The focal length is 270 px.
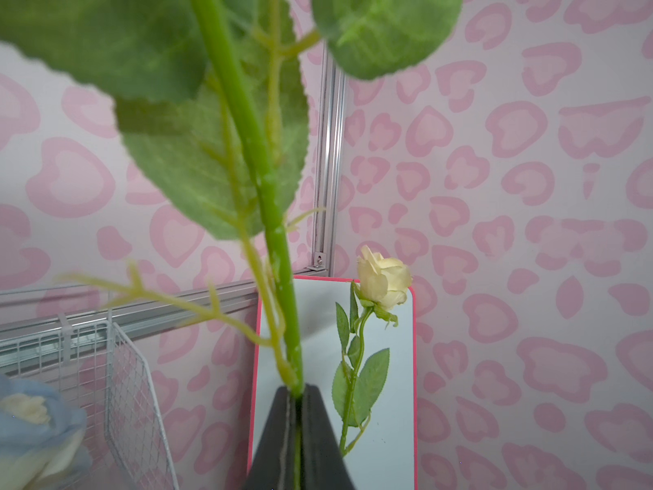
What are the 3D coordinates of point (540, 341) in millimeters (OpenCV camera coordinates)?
(297, 127, 421)

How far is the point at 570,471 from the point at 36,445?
58.3cm

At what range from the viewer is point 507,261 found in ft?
1.431

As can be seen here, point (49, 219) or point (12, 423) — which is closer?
point (12, 423)

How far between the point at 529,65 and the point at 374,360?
0.430m

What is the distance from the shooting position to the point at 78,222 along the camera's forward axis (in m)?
0.253

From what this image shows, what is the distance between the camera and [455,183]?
46.8 cm

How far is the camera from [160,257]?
32.3 cm

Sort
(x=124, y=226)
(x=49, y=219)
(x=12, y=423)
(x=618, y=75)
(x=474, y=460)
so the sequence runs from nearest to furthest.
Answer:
(x=12, y=423) < (x=49, y=219) < (x=124, y=226) < (x=618, y=75) < (x=474, y=460)

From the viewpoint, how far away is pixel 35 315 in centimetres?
23.1

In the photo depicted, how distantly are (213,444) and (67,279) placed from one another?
0.308 m

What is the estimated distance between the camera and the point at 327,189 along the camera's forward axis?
1.819ft

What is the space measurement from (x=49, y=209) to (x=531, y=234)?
0.582m

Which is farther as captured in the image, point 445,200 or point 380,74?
point 445,200

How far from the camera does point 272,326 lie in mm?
86

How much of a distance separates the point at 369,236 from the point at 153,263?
0.380 m

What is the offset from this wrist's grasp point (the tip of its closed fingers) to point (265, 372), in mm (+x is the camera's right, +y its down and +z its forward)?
(-80, 122, 293)

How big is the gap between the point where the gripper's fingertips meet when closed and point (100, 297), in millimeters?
294

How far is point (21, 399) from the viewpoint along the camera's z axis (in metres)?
0.111

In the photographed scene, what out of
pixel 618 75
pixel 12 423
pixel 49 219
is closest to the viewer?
pixel 12 423

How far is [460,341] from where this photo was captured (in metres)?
0.477

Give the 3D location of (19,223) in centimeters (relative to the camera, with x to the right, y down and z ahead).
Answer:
(-27.8, -1.9, 21.8)

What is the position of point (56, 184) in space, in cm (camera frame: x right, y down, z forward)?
(-26.0, -5.5, 23.6)

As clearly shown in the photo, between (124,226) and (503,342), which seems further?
(503,342)

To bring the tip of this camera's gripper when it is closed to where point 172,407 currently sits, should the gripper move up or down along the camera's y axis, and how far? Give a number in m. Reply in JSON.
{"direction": "down", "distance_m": 0.148}

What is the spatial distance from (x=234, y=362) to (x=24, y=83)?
15.27 inches

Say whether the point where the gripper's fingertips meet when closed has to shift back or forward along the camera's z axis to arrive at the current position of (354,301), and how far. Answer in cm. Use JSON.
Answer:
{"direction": "forward", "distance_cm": 23.0}
